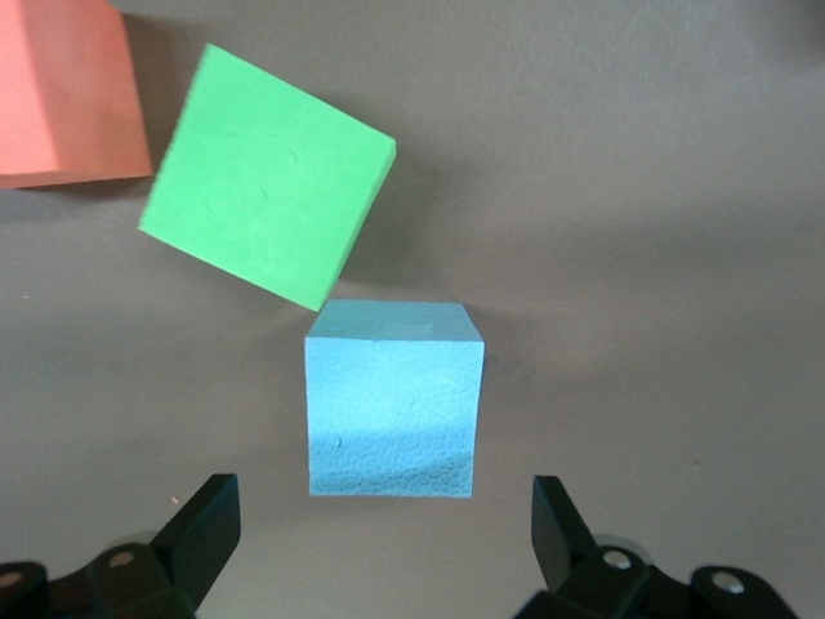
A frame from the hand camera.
The orange block lies roughly 16.4 cm from the fingertips.
